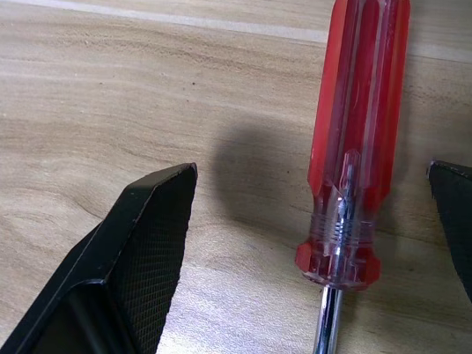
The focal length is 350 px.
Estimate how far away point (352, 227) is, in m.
0.092
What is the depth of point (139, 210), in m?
0.068
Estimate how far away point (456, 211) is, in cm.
8.5
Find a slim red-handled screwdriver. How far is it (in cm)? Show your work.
Location: (355, 134)
Opposite edges: (310, 160), (391, 170)
Apparent span = √((391 − 310)² + (170 − 160)²) = 82 px
True span ≈ 2.3 cm
Depth = focal length × true span ÷ apparent span = 350 × 2.3 ÷ 82 = 9.8 cm
